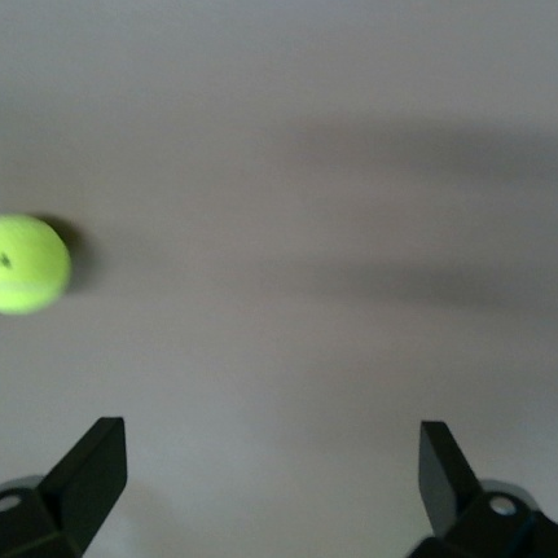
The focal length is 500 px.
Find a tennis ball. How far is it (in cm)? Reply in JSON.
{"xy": [12, 259], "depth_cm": 32.2}
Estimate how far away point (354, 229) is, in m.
0.359
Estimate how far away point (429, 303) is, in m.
0.383
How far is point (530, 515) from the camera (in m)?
0.101
